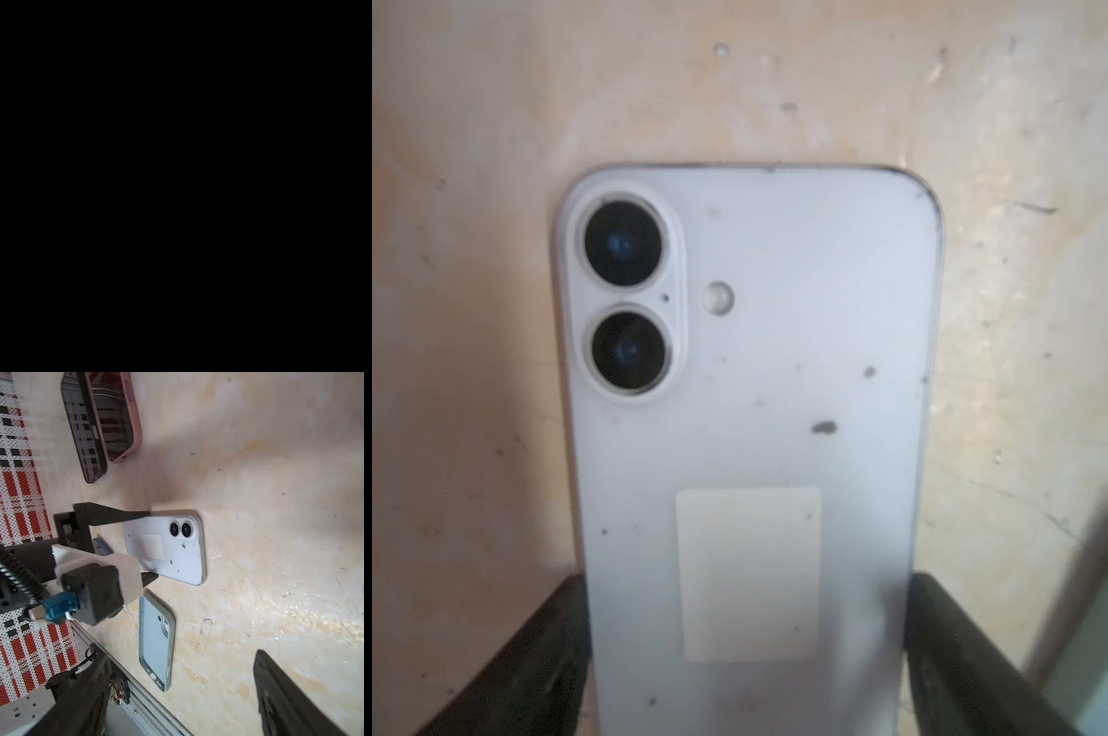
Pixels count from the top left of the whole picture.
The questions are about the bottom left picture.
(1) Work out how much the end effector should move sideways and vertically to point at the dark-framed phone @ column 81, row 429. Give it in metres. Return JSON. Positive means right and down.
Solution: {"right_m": -0.149, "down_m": -0.102}
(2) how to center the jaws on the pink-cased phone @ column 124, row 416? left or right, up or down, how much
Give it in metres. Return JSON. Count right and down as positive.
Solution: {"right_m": -0.059, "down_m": -0.110}
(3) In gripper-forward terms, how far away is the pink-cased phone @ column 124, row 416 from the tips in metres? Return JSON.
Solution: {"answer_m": 0.211}
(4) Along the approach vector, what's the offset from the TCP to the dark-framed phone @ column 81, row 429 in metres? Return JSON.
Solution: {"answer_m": 0.302}
